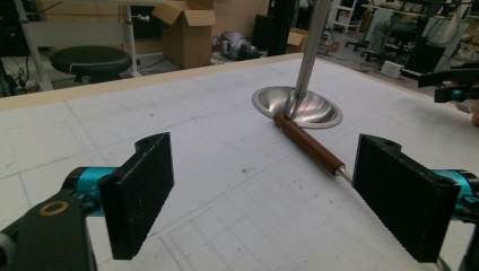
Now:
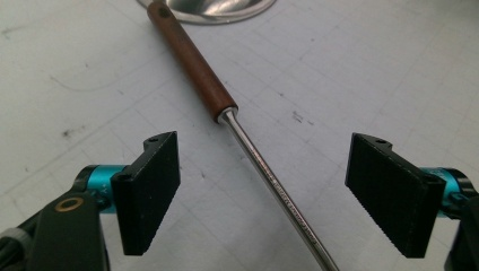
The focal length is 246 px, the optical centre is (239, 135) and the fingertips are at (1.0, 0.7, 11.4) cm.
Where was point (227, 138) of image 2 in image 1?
[339, 184]
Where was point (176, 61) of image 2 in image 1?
[294, 143]
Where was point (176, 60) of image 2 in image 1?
[294, 142]
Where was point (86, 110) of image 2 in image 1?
[251, 160]
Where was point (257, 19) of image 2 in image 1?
[333, 128]
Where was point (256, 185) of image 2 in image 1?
[364, 210]
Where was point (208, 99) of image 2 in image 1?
[327, 161]
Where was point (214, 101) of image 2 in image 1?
[330, 162]
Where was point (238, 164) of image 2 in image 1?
[349, 199]
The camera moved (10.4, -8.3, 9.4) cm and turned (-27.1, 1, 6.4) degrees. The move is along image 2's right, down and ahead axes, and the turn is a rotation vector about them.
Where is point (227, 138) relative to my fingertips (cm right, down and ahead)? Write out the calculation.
In image 1: (339, 184)
Lens distortion: small
Without the rotation = (339, 184) rotated by (27.1, -1, -6.4) degrees = (335, 54)
Disparity in x = 335 - 227 = 108 px
Pixels from centre = 335 - 239 = 96 px
Depth = (focal length * move right - pixels from centre * move ahead) / disparity = (246 * 10.4 - 96 * 9.4) / 108 = (2558.4 - 902.4) / 108 = 1656 / 108 = 15.3 cm
Right of the camera = (x - centre x) * depth / focal length = (227 - 239) * 15.3 / 246 = -0.7 cm
Down from the camera = (y - centre y) * depth / focal length = (138 - 135) * 15.3 / 246 = 0.2 cm
From the fingertips = (right, down, depth) - fingertips = (-0.7, 0.2, 15.3) - (1.0, 0.7, 11.4) = (-1.7, -0.5, 3.9) cm
Is that point where the fingertips would close? no
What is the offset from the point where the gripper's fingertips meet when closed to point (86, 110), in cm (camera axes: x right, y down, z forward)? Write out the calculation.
In image 1: (251, 160)
Lens distortion: small
Without the rotation = (251, 160) rotated by (27.1, -1, -6.4) degrees = (243, 38)
Disparity in x = 243 - 86 = 157 px
Pixels from centre = 243 - 239 = 4 px
Depth = (focal length * move right - pixels from centre * move ahead) / disparity = (246 * 10.4 - 4 * 9.4) / 157 = (2558.4 - 37.6) / 157 = 2520.8 / 157 = 16.1 cm
Right of the camera = (x - centre x) * depth / focal length = (86 - 239) * 16.1 / 246 = -10.0 cm
Down from the camera = (y - centre y) * depth / focal length = (110 - 135) * 16.1 / 246 = -1.6 cm
From the fingertips = (right, down, depth) - fingertips = (-10.0, -1.6, 16.1) - (1.0, 0.7, 11.4) = (-11.0, -2.3, 4.7) cm
Is that point where the fingertips would close? no
